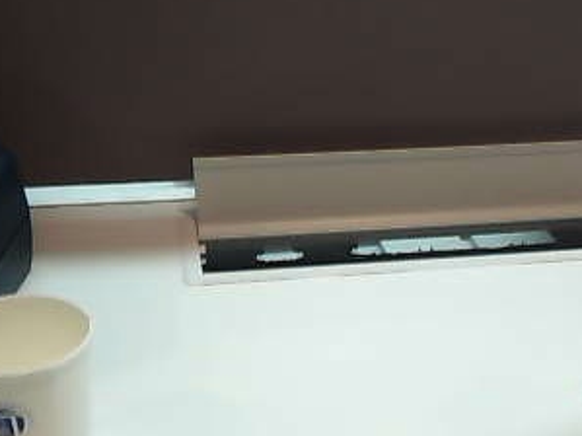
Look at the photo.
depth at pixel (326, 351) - 0.553 m
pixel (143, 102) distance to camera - 0.724 m
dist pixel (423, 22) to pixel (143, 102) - 0.233 m
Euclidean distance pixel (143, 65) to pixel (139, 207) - 0.121 m
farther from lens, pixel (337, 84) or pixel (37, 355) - Pixel (337, 84)
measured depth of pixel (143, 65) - 0.710 m
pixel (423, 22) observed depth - 0.726 m
